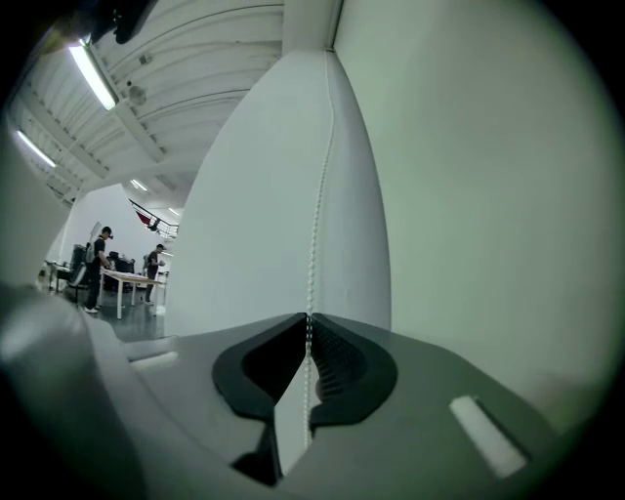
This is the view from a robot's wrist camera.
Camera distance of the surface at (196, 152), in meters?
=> 1.373 m
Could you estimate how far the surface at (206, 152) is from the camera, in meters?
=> 1.393 m
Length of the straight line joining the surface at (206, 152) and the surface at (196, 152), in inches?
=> 5.9 in
